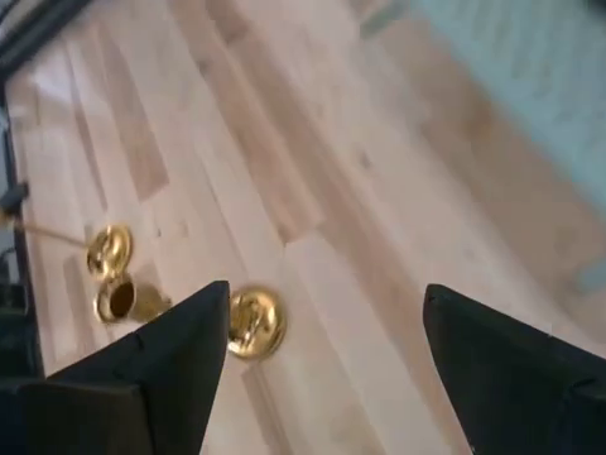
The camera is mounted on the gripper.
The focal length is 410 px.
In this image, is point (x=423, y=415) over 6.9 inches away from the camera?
yes
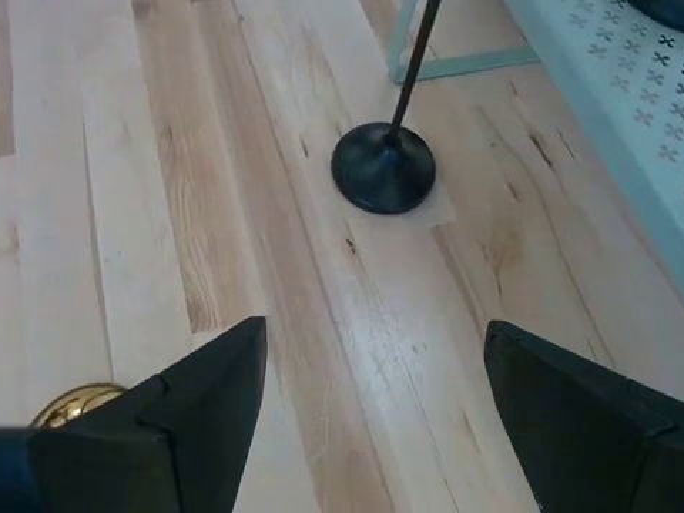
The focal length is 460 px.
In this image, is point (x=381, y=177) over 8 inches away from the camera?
yes
